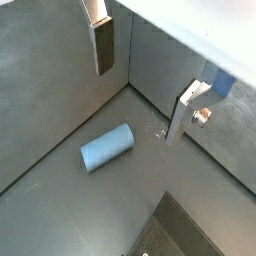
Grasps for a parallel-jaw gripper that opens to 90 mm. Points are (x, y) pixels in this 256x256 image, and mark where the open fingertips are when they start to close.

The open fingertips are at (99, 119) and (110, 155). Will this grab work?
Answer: No

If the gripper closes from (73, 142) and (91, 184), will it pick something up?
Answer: No

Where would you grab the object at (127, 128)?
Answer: [[92, 135], [127, 164]]

